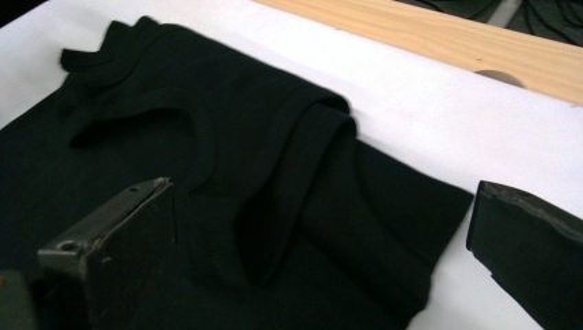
Say the depth of the point at (46, 109). Round it.
Answer:
29 cm
Say the depth of the point at (37, 114). Round it.
Answer:
29 cm
Say the depth of the point at (113, 242). Round it.
Answer:
6 cm
Say the depth of the point at (36, 132). Round it.
Answer:
28 cm
Say the depth of the point at (145, 29). Round it.
Answer:
27 cm
Say the depth of the point at (453, 120). Round it.
Answer:
22 cm
Estimate depth: the point at (484, 173). Round it.
Answer:
19 cm
